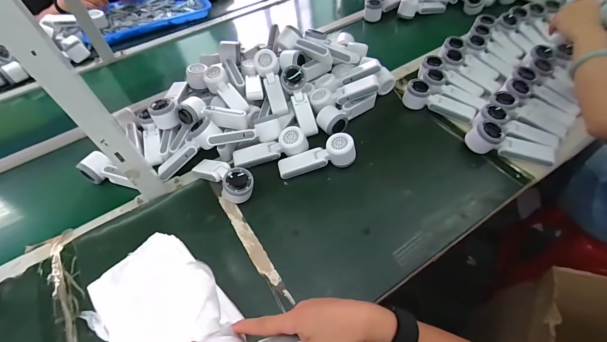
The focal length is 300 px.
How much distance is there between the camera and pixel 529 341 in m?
0.578

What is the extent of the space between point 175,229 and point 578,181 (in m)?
0.902

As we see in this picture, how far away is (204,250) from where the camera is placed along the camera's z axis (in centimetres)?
55.3

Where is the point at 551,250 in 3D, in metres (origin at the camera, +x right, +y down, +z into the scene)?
(0.711, 0.229, 0.846)

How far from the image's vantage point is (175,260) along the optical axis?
518mm

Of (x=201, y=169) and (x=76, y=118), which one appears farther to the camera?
(x=201, y=169)

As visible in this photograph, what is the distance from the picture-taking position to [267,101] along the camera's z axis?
71.9 centimetres

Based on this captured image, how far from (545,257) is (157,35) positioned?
148.3 cm

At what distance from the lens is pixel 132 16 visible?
114.9cm

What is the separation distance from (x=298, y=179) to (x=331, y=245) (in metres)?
0.165

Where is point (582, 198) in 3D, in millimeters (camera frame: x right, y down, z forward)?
(646, 63, 682)

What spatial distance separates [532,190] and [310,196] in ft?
3.578

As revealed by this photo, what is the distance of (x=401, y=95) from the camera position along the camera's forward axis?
759 mm

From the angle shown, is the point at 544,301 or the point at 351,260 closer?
the point at 351,260

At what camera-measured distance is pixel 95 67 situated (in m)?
1.017

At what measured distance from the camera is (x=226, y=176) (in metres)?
0.568

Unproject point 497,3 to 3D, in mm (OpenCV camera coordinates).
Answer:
(653, -564, 993)

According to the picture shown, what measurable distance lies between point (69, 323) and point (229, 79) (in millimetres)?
572

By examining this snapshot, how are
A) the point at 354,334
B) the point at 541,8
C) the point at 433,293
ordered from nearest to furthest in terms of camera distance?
the point at 354,334 < the point at 541,8 < the point at 433,293

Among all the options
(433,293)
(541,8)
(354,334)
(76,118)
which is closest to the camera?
(354,334)

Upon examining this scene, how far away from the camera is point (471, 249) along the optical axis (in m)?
1.151

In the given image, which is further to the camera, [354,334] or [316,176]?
[316,176]

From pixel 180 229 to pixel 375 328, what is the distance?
1.350 ft
